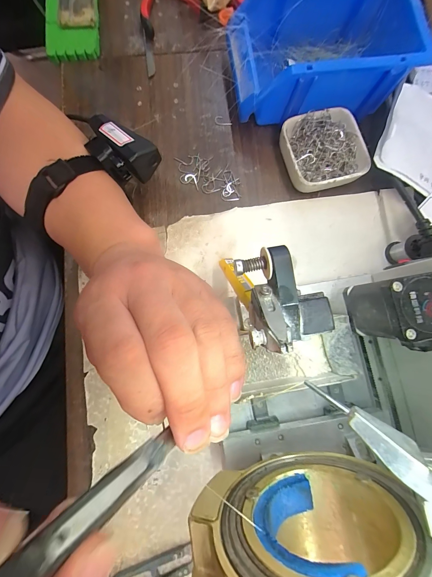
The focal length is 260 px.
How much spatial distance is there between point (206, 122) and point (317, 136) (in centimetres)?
13.0

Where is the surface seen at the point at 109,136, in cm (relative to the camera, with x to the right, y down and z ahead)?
(-9.5, -13.6, 22.3)

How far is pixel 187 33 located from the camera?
0.314 m

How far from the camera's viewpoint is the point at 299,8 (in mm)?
269

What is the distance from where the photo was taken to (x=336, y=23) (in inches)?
11.36

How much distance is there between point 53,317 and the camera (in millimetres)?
359

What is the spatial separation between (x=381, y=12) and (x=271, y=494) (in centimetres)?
46.5

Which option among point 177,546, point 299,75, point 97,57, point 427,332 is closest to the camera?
point 427,332

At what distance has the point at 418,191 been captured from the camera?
0.890 ft

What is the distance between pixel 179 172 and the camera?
292 mm

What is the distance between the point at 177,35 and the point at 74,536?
0.464 meters

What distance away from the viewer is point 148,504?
0.848 feet

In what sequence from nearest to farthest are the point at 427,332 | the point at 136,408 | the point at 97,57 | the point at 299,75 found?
the point at 136,408 → the point at 427,332 → the point at 299,75 → the point at 97,57

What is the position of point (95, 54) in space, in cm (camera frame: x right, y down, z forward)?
(-14.7, -28.6, 29.6)

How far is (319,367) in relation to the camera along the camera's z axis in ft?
0.795

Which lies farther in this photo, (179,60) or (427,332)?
(179,60)

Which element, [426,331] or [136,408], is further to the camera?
[426,331]

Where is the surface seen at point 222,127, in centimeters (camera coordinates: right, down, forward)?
(0.8, -19.5, 30.2)

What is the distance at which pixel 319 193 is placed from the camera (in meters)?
0.290

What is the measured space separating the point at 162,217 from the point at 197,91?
16.6cm

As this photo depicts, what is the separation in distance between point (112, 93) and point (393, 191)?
1.157 feet

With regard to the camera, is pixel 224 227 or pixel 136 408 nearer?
pixel 136 408

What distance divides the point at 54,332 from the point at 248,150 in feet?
1.161
